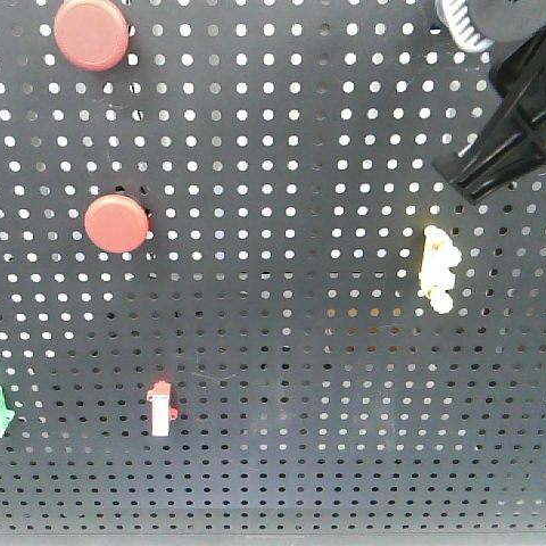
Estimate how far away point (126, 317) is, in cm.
40.2
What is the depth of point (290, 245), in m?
0.379
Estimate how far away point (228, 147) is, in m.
0.349
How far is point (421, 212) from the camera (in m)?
0.371
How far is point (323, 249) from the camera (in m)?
0.381
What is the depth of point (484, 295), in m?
0.401
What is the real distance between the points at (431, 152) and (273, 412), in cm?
22.7
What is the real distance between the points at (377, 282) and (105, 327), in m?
0.197
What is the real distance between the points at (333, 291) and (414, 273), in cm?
5.7
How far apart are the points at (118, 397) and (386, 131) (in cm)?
27.6
